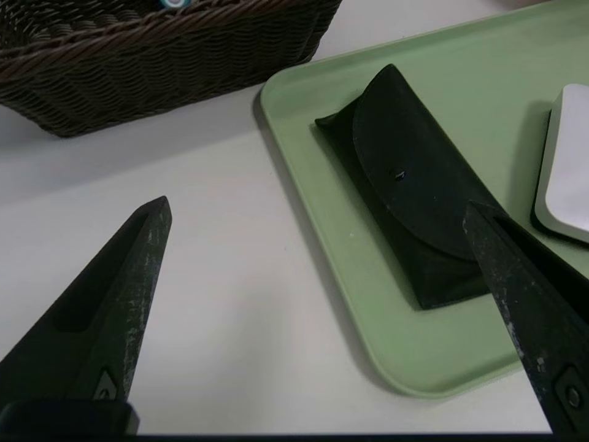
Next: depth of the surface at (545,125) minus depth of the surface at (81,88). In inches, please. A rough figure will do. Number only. 2
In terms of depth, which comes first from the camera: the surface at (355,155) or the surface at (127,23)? surface at (127,23)
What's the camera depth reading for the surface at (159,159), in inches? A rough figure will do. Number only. 12
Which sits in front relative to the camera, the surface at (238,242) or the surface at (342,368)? surface at (342,368)
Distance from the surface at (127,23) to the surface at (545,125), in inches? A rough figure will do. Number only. 12
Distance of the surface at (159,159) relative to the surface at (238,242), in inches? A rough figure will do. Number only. 4
